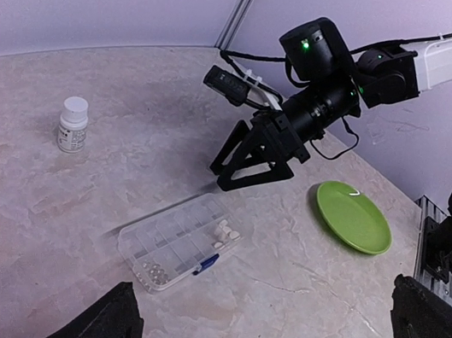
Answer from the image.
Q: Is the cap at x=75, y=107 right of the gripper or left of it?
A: From what I can see, left.
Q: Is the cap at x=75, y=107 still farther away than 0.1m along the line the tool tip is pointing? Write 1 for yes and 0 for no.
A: 1
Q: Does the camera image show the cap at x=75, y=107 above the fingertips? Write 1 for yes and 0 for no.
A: 1.
